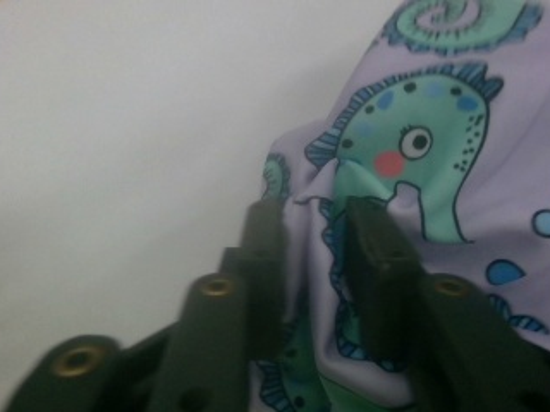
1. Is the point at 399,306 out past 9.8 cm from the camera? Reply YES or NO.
NO
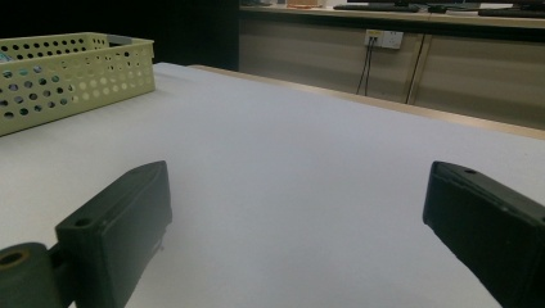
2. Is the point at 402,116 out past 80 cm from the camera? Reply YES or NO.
NO
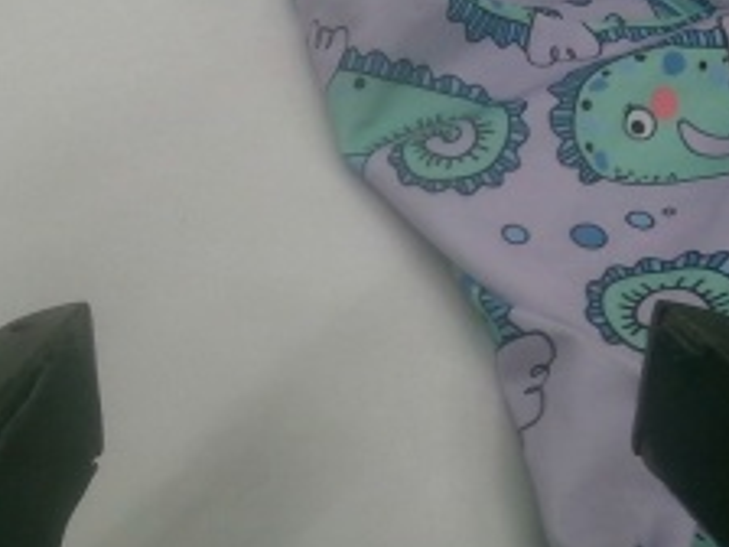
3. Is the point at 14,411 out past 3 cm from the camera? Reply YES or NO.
YES
